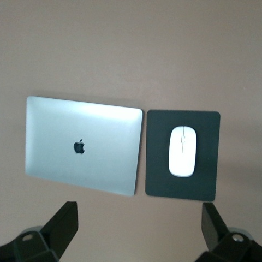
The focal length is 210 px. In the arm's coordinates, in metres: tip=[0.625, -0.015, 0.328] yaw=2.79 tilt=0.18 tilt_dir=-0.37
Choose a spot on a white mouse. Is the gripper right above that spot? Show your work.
White mouse: at (182, 151)
Going straight down, the gripper lands at: (174, 148)
Error right in the image ~ 0.019 m
Error up in the image ~ -0.006 m
Image right, in the arm's axes = (cos(yaw), sin(yaw)) = (cos(2.79), sin(2.79)) = (-0.939, 0.344)
Image up, in the arm's axes = (-sin(yaw), cos(yaw)) = (-0.344, -0.939)
Move = error right * image right + error up * image up = 0.019 * (-0.939, 0.344) + (-0.006) * (-0.344, -0.939) = (-0.016, 0.012) m
Goal = tip + move = (0.625, -0.015) + (-0.016, 0.012) = (0.609, -0.003) m
Length of the move = sqrt((-0.016)**2 + 0.012**2) = 0.02000 m
Lined up (within 0.02 m)? 0.02000 >= 0.02, so no
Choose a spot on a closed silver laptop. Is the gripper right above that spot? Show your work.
Closed silver laptop: at (81, 144)
Going straight down, the gripper lands at: (174, 148)
Error right in the image ~ -0.230 m
Error up in the image ~ 0.007 m
Image right, in the arm's axes = (cos(yaw), sin(yaw)) = (cos(2.79), sin(2.79)) = (-0.939, 0.344)
Image up, in the arm's axes = (-sin(yaw), cos(yaw)) = (-0.344, -0.939)
Move = error right * image right + error up * image up = -0.230 * (-0.939, 0.344) + 0.007 * (-0.344, -0.939) = (0.214, -0.086) m
Goal = tip + move = (0.625, -0.015) + (0.214, -0.086) = (0.839, -0.101) m
Length of the move = sqrt(0.214**2 + (-0.086)**2) = 0.231 m
Lined up (within 0.02 m)? 0.231 >= 0.02, so no
